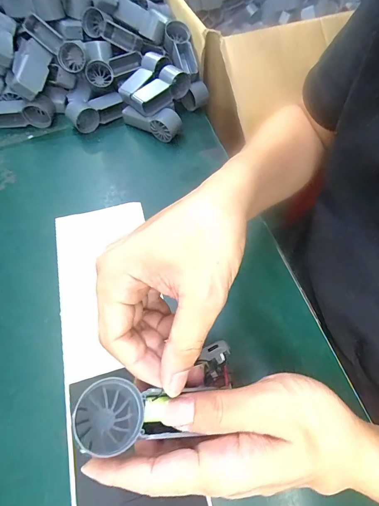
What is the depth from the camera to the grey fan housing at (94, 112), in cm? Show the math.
Edge pixels: (65, 114), (124, 106)
Actual size across the line of sight ≈ 9.3 cm
Size in pixels = √((124 - 65)² + (114 - 106)²) = 60 px
Focal length ≈ 320 px
Distance = focal length × actual size / size in pixels = 320 × 9.3 / 60 = 49.6 cm
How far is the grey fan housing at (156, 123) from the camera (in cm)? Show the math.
Edge pixels: (125, 107), (179, 134)
Actual size across the line of sight ≈ 9.2 cm
Size in pixels = √((179 - 125)² + (134 - 107)²) = 60 px
Distance = focal length × actual size / size in pixels = 320 × 9.2 / 60 = 49.1 cm
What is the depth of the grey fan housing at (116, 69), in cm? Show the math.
Edge pixels: (84, 75), (141, 62)
Actual size across the line of sight ≈ 9.0 cm
Size in pixels = √((141 - 84)² + (75 - 62)²) = 58 px
Distance = focal length × actual size / size in pixels = 320 × 9.0 / 58 = 49.7 cm
